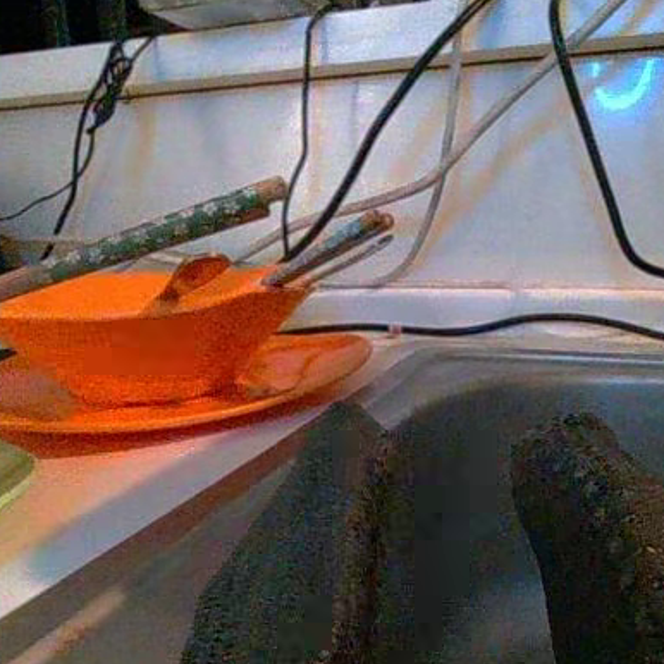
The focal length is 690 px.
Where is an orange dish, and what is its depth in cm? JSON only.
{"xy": [92, 329], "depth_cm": 30.5}
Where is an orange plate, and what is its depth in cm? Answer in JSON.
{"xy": [42, 410], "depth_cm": 34.1}
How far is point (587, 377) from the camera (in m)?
0.419
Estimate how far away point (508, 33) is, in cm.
45.7
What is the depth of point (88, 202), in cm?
60.5
